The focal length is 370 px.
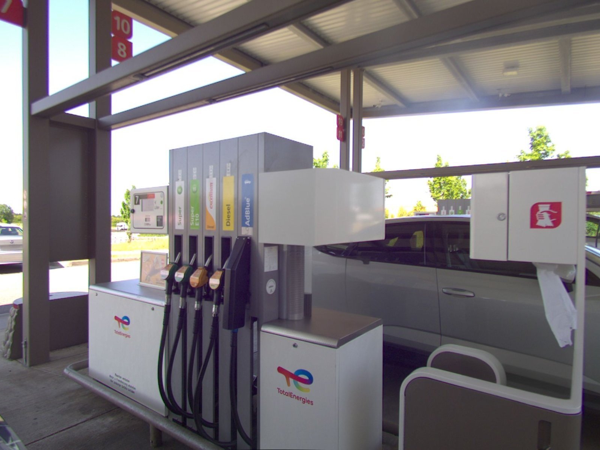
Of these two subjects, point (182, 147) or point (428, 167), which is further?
point (428, 167)

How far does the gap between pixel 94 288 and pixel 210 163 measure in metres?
7.68

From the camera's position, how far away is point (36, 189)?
3768 millimetres

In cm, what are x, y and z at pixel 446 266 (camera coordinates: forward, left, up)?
(306, -116, -32)

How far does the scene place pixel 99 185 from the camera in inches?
170

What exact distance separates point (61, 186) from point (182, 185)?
2490mm

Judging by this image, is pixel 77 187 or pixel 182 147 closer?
pixel 182 147

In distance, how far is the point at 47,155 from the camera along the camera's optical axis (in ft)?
12.6

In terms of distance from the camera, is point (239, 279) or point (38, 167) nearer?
point (38, 167)

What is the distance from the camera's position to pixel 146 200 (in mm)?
2860

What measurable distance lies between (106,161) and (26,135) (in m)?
0.85

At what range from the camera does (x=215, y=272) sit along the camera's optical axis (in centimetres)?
1144

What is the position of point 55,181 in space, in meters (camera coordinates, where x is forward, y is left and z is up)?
(4.11, 2.78, 0.48)

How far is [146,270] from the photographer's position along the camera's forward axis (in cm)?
1216

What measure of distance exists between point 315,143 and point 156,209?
1378mm

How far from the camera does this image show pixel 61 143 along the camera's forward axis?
13.6ft

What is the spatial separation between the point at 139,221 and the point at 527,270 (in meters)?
2.88

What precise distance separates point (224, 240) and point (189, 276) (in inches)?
354

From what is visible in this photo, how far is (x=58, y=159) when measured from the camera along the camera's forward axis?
13.5 feet

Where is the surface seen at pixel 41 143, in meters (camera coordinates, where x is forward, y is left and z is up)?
(3.76, 2.70, 0.83)

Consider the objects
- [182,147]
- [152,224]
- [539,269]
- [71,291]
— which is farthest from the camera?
[71,291]

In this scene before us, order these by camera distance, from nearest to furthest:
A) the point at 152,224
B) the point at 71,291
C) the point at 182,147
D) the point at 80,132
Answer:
the point at 182,147, the point at 152,224, the point at 80,132, the point at 71,291

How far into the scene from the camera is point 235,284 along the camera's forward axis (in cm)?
946
